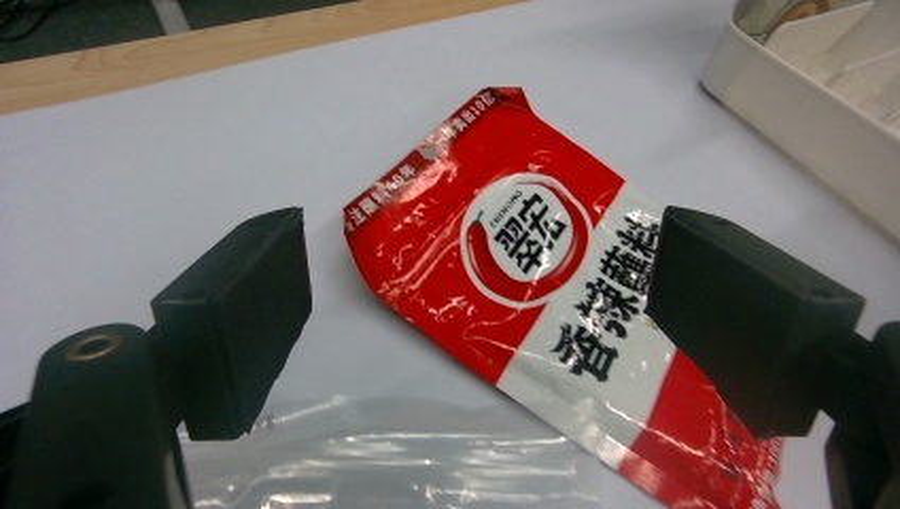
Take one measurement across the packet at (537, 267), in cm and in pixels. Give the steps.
Real size ≈ 21.1 cm
Endpoints: (407, 158), (777, 469)
Size in the image = √((777 − 407)² + (469 − 158)²) = 483 px
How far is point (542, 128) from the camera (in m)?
0.276
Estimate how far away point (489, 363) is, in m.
0.197
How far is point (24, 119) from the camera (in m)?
0.238
